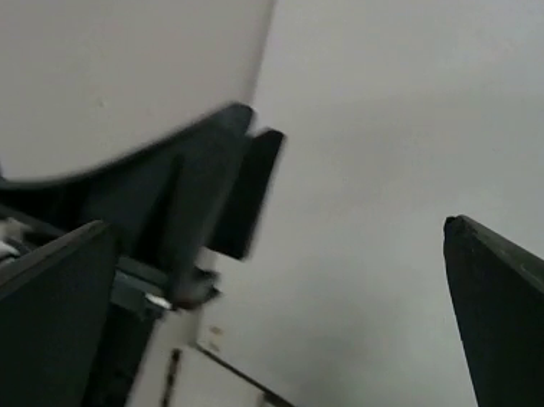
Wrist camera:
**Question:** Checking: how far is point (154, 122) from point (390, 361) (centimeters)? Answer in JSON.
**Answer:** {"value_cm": 40.6}

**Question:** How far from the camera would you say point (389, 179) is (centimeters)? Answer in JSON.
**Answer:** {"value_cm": 48.5}

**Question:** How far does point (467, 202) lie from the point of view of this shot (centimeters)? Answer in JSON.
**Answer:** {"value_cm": 40.9}

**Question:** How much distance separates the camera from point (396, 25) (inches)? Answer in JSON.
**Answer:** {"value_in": 20.5}

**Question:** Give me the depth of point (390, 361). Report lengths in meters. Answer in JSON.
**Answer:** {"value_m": 0.441}

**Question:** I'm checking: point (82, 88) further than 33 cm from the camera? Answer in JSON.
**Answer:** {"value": true}

